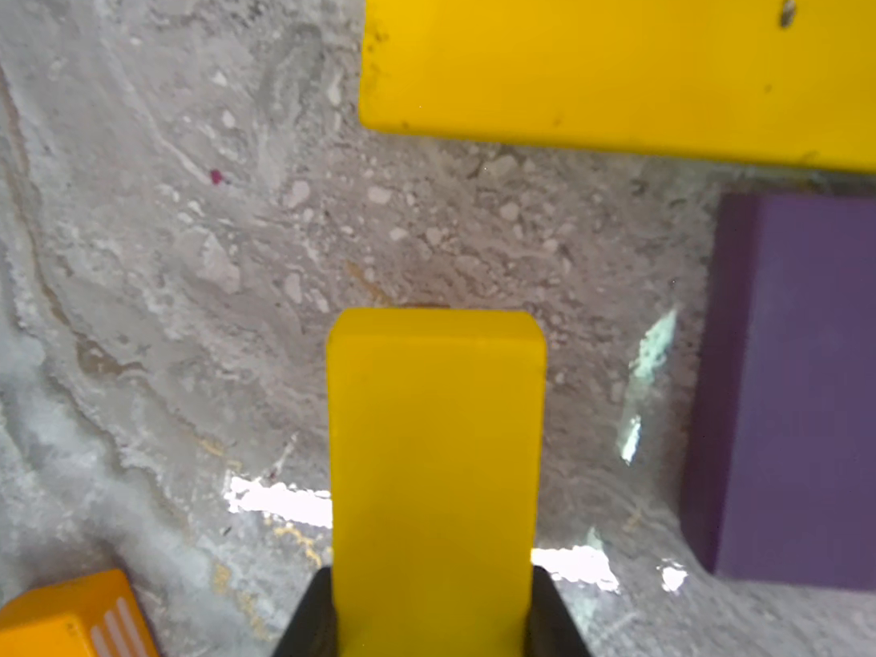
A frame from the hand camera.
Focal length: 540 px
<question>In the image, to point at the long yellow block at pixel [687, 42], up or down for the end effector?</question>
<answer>Up</answer>
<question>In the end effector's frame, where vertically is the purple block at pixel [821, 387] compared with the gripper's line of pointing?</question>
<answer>38 mm up</answer>
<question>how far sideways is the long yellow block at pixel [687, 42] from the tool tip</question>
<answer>37 mm right</answer>
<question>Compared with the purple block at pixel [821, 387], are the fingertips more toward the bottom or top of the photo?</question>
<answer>Bottom</answer>
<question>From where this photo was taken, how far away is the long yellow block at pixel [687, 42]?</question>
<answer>78 mm</answer>
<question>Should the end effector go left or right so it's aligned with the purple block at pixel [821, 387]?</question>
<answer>Right</answer>
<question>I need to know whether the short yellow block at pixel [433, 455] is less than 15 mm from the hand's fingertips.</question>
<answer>No</answer>
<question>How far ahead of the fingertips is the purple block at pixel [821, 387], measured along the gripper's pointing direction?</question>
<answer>7 mm</answer>
